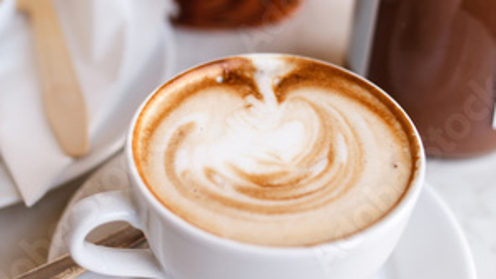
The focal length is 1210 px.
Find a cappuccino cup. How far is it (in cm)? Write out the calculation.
Location: (261, 187)
Endpoints: (64, 234), (421, 151)
Apparent span = sqrt((421 - 64)^2 + (234 - 151)^2) = 367 px
Physical span ≈ 13.4 cm
Distance = focal length * physical span / apparent span = 1210 * 13.4 / 367 = 44.2 cm
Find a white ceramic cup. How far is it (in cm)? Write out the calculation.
Location: (234, 261)
Endpoints: (67, 241), (384, 261)
Apparent span = sqrt((384 - 67)^2 + (261 - 241)^2) = 318 px
Physical span ≈ 11.2 cm
Distance = focal length * physical span / apparent span = 1210 * 11.2 / 318 = 42.6 cm
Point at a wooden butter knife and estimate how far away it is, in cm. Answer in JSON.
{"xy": [52, 54], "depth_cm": 58.1}
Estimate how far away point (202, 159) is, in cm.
44.7
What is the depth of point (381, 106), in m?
0.466
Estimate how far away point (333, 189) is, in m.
0.437
